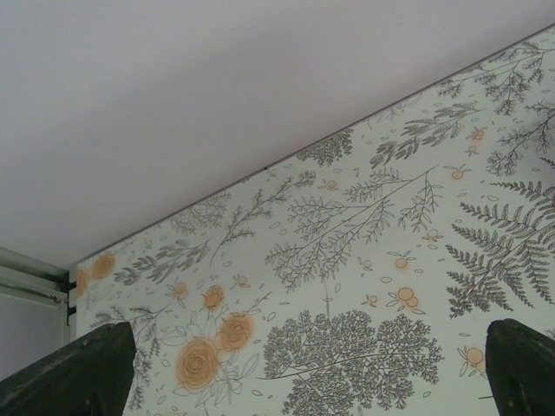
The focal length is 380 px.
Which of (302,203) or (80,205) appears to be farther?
(80,205)

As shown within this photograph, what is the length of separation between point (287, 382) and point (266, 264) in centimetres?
9.7

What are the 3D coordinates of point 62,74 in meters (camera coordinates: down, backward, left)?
(-0.092, -0.266, 0.148)

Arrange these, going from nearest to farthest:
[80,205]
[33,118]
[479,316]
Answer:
1. [479,316]
2. [33,118]
3. [80,205]

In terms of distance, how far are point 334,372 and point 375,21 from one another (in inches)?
10.67

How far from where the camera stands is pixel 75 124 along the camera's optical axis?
0.984 ft

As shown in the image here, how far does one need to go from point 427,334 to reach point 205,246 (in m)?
0.210

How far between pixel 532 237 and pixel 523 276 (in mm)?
30

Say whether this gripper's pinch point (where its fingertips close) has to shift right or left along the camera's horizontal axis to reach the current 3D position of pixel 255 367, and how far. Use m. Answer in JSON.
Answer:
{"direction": "left", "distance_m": 0.025}

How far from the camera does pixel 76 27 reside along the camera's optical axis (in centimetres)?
24.4

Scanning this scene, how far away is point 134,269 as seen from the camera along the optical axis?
0.383m

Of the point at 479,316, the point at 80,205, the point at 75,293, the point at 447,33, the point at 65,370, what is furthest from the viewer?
the point at 75,293

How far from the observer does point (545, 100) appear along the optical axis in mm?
299

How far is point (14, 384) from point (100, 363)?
0.019 m

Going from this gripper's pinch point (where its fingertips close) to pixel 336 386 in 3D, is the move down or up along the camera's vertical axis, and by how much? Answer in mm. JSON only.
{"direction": "down", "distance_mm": 93}

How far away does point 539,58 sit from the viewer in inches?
12.50

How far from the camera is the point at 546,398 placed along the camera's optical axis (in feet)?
0.223

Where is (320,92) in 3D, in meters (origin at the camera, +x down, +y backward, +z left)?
(-0.105, -0.339, -0.039)

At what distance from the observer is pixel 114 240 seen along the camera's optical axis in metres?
0.430

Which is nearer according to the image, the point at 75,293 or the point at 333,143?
the point at 333,143

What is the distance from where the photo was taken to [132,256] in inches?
15.45

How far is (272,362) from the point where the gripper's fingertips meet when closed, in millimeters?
213

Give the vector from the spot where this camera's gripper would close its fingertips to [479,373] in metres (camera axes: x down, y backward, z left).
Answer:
(0.074, -0.140, -0.123)

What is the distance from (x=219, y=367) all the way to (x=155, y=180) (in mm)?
184

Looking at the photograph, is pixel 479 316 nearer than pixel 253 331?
Yes

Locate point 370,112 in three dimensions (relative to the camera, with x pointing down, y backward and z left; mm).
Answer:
(-97, -375, -95)

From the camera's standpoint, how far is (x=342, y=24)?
28.8 cm
